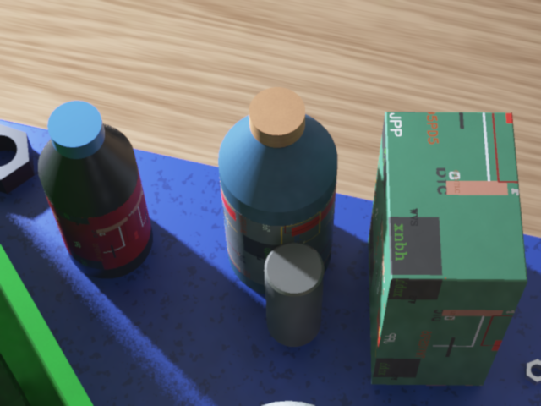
how far away is the nut near column 528, row 373 from the camera in this shot
I need it in inches. A rough figure will do.
=> 29in
how far away is the box near column 444, row 247 from the camera in this shot
I need it in inches. A rough figure will do.
=> 24in
how far away is the bottle near column 95, row 192 from the camera in this shot
I need it in inches. A rough figure will do.
=> 27in
